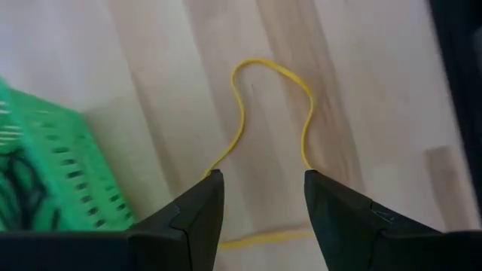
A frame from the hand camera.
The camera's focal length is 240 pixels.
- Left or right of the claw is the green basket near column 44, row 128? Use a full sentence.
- In this image, the green basket near column 44, row 128 sits on the gripper's left.
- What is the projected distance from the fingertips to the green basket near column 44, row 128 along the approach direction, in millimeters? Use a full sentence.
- The along-axis distance from the fingertips to the green basket near column 44, row 128 works out to 12 mm.
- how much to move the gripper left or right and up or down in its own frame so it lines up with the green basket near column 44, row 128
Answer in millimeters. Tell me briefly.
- It's 105 mm left and 20 mm up.
